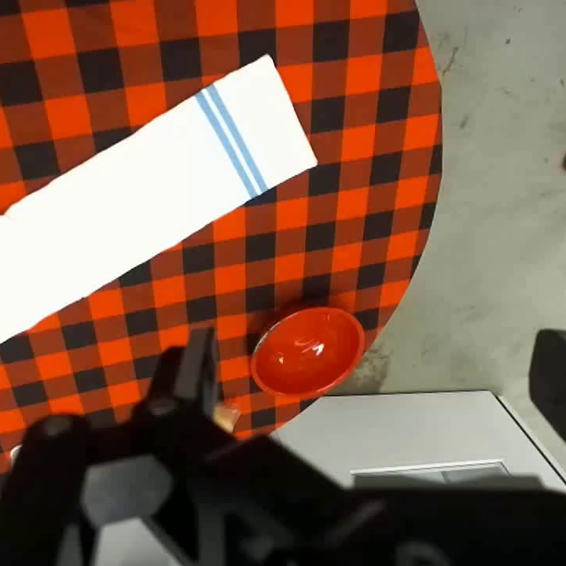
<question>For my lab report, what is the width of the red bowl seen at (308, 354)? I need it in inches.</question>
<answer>6.5 in</answer>
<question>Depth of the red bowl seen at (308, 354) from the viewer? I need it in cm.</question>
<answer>86.4 cm</answer>
